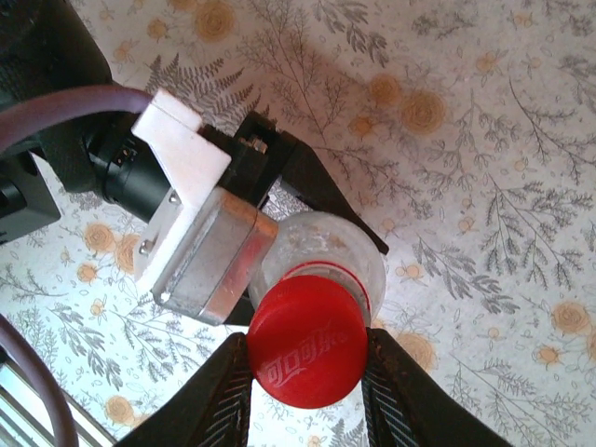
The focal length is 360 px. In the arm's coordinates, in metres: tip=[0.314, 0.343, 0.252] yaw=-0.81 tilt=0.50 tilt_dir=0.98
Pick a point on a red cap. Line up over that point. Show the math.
Red cap: at (307, 340)
Where the gripper would land: (307, 348)
Error right in the picture: about 0.002 m
Error up in the picture: about 0.005 m
Picture right, in the arm's axes = (cos(yaw), sin(yaw)) = (cos(-0.81), sin(-0.81)) = (0.689, -0.724)
Picture up, in the arm's axes = (-sin(yaw), cos(yaw)) = (0.724, 0.689)
Move = error right * picture right + error up * picture up = 0.002 * (0.689, -0.724) + 0.005 * (0.724, 0.689) = (0.005, 0.002) m
New position = tip + move = (0.314, 0.343) + (0.005, 0.002) = (0.319, 0.345) m
Length of the move = sqrt(0.005^2 + 0.002^2) = 0.005 m
Lined up before moving (within 0.02 m)? 0.005 < 0.02, so yes
